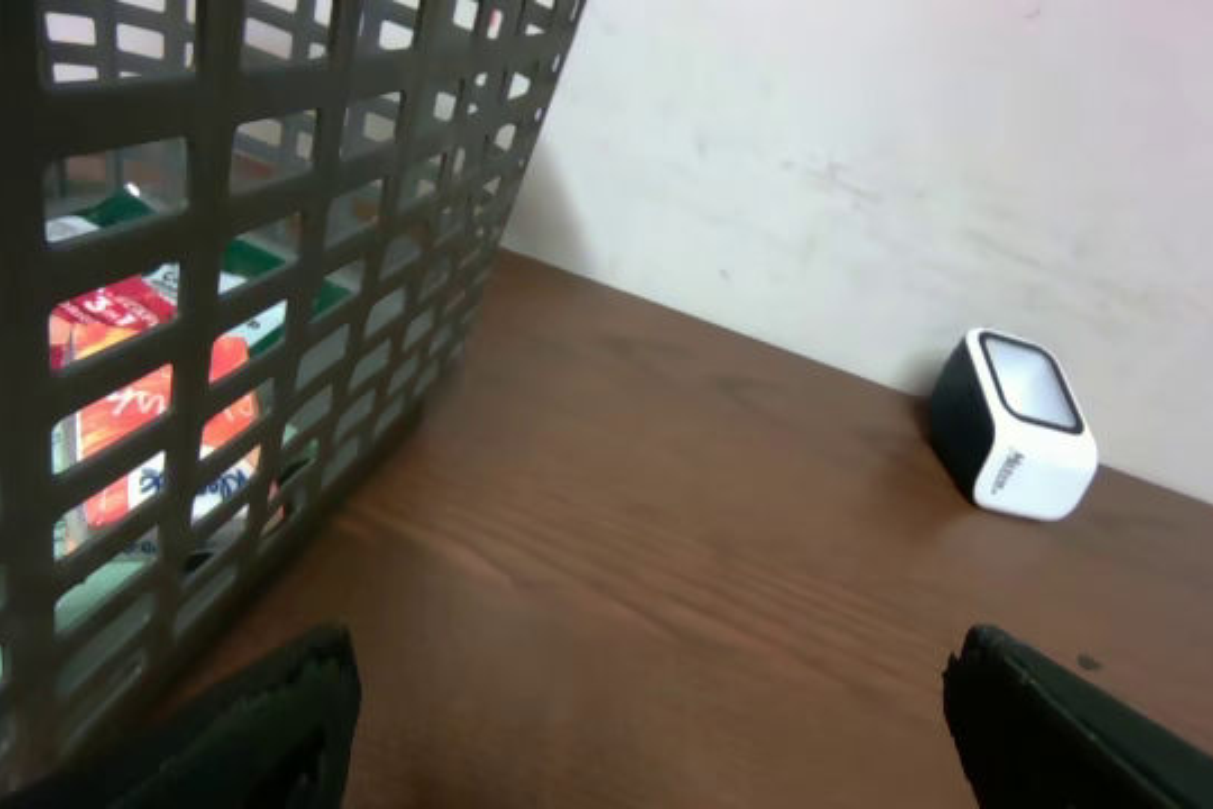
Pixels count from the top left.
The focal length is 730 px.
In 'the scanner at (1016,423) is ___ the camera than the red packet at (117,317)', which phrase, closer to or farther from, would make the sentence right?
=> Farther from.
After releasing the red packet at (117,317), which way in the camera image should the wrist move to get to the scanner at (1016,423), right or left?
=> Right.
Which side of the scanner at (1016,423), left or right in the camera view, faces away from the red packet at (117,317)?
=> Right.
